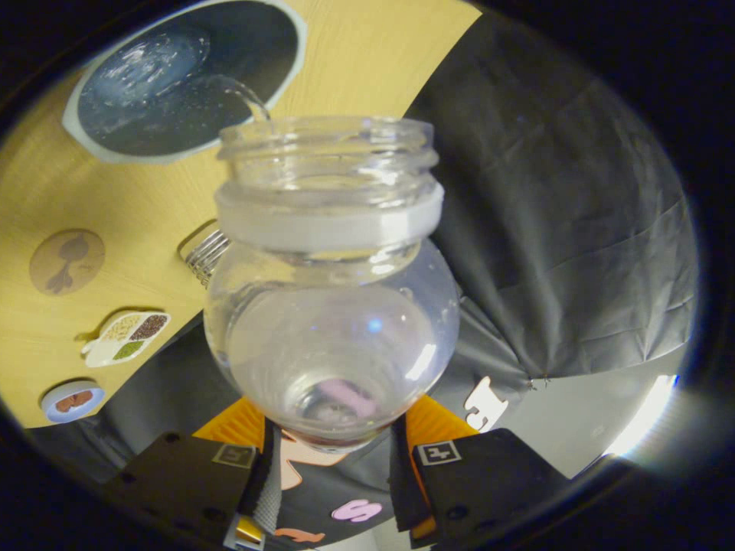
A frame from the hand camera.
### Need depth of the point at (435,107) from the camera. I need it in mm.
558

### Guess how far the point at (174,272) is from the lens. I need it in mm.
290

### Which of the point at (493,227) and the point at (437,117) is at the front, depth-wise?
point at (437,117)

